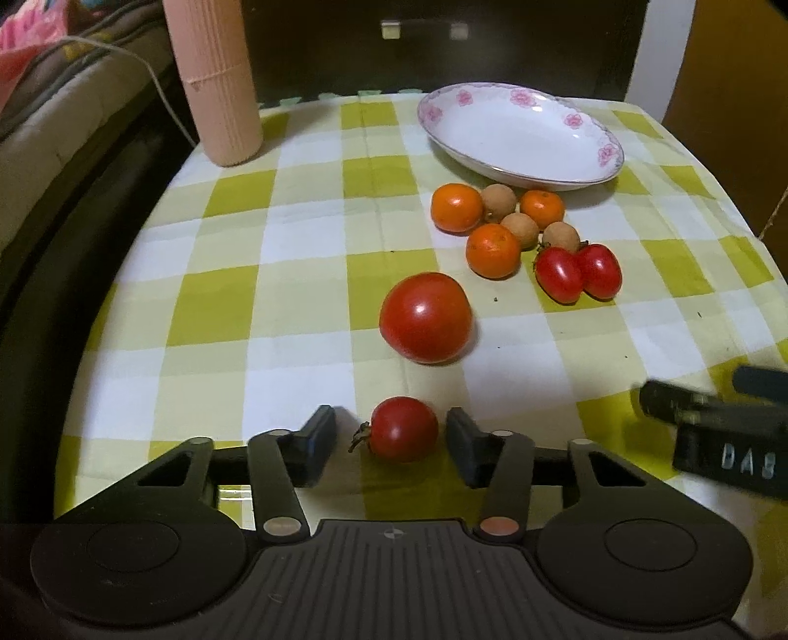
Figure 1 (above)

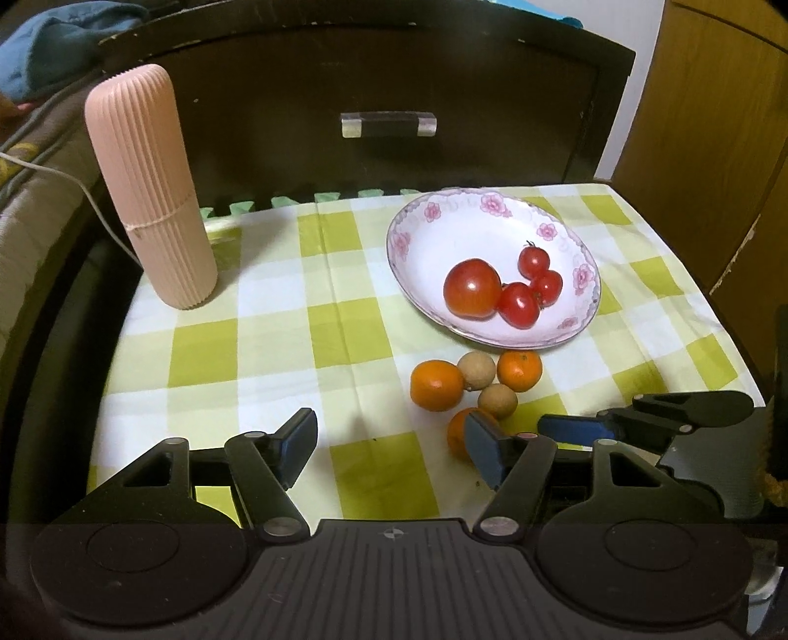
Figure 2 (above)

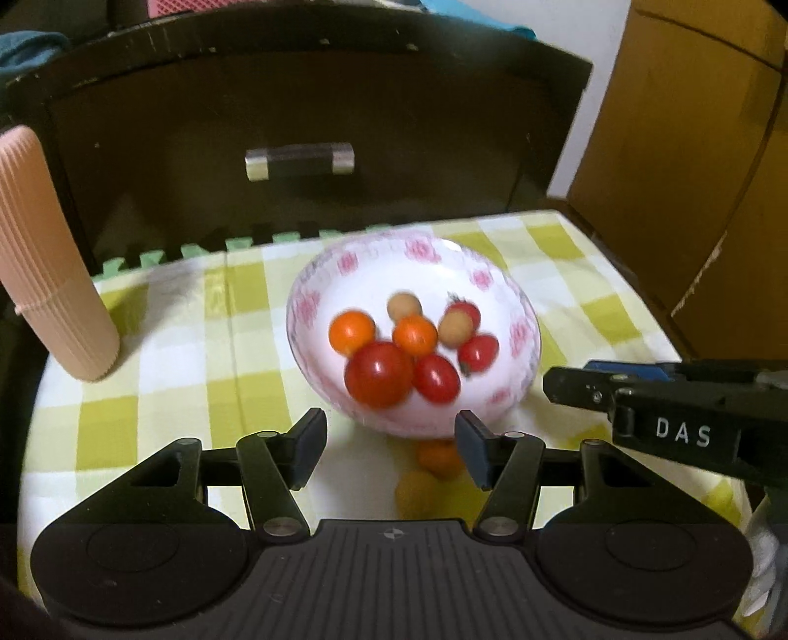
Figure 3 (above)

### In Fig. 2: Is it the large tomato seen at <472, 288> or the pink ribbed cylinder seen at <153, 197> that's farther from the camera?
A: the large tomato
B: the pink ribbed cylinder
A

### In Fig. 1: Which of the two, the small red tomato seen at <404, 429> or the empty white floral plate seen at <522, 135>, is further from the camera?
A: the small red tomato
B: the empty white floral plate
B

